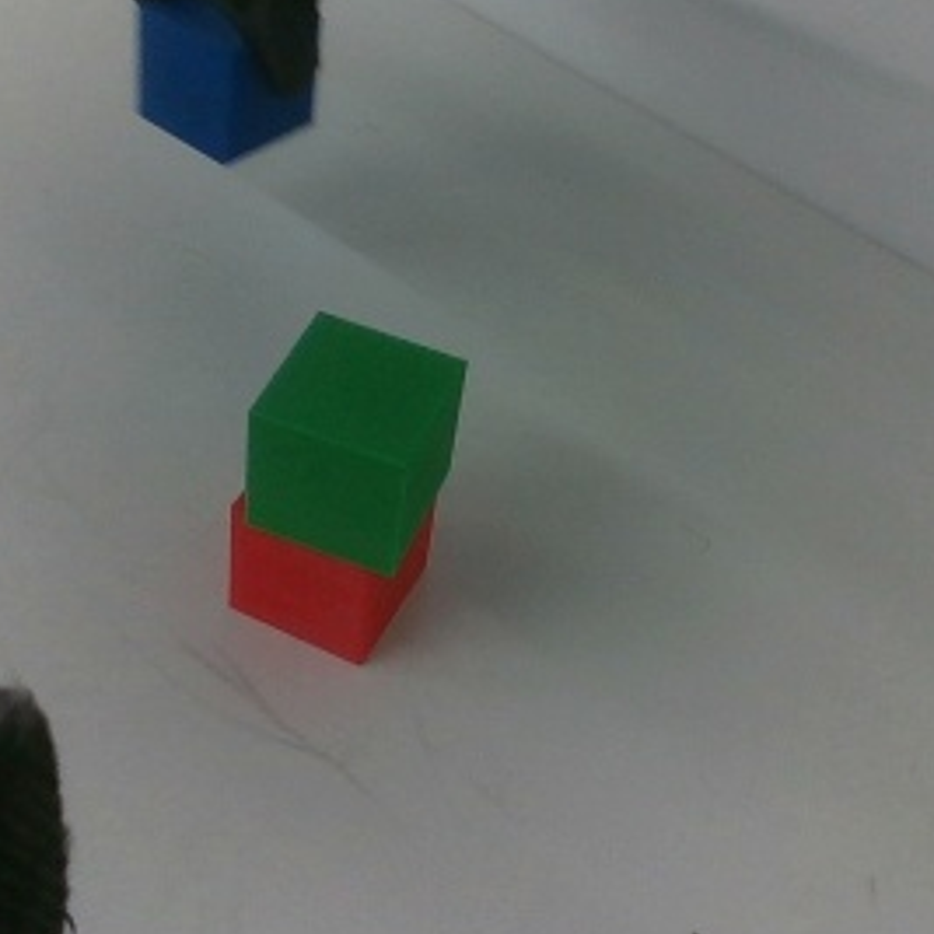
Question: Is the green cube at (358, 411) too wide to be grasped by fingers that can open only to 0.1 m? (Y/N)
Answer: N

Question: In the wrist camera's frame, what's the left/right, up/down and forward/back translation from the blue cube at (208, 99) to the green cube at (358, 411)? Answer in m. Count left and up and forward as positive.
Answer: [-0.061, -0.112, -0.114]

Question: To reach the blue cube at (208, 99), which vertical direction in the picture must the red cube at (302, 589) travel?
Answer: up

